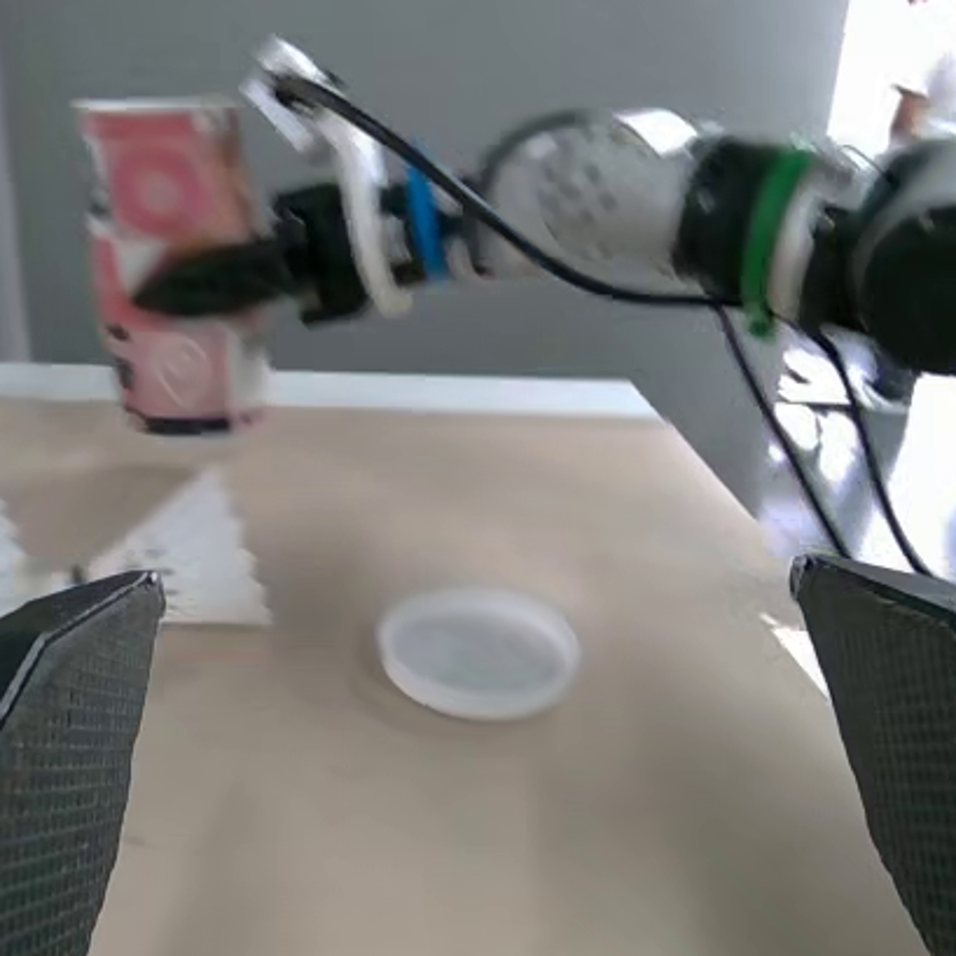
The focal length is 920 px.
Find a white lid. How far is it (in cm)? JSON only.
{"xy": [475, 653], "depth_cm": 31.9}
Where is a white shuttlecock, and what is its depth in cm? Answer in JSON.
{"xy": [188, 541], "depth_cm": 33.3}
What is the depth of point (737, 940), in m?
0.21
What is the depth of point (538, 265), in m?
0.37
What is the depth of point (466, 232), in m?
0.38
